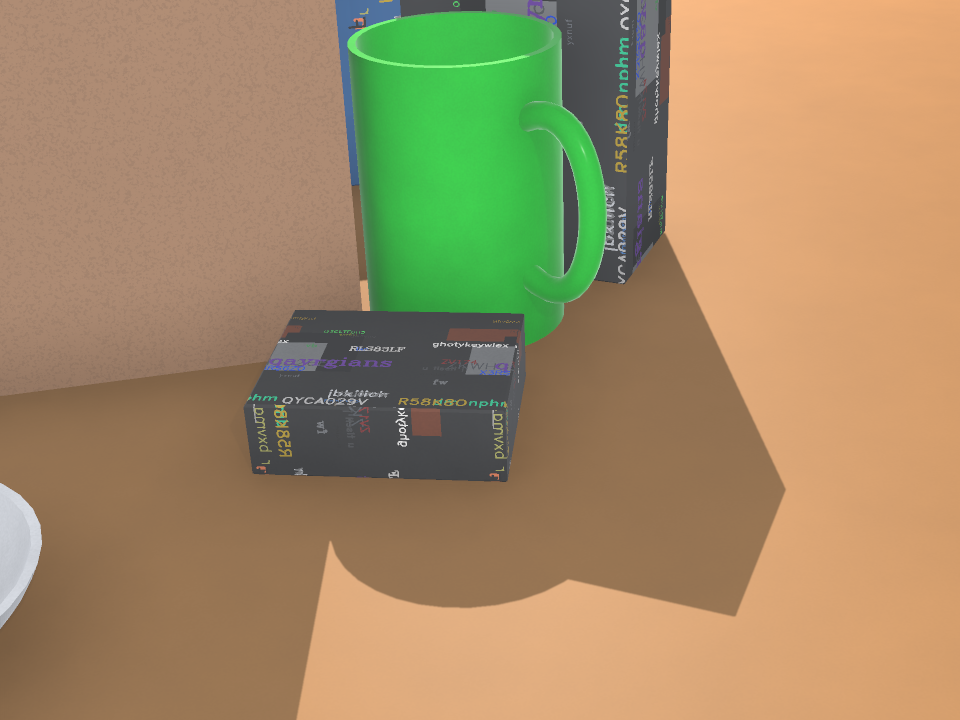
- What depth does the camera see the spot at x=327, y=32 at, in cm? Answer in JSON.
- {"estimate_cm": 47.2}
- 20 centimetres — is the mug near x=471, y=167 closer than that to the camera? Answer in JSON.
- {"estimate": false}
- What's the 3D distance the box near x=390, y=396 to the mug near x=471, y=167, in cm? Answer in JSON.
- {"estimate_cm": 9.6}
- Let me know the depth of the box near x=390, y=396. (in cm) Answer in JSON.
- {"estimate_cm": 44.1}
